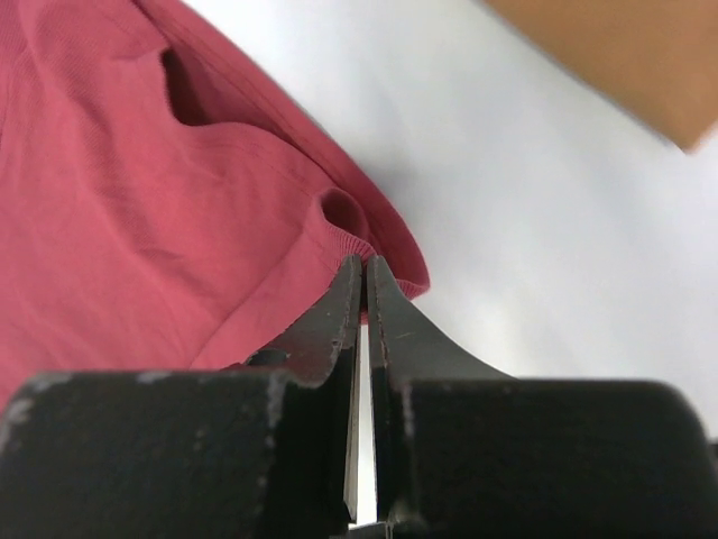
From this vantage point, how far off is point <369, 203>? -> 9.0 in
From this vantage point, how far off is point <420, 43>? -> 8.6 in
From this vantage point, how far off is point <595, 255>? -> 8.5 in
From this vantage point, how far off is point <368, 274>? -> 5.3 in
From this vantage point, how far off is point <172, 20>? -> 9.7 in
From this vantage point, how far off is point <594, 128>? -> 8.1 in
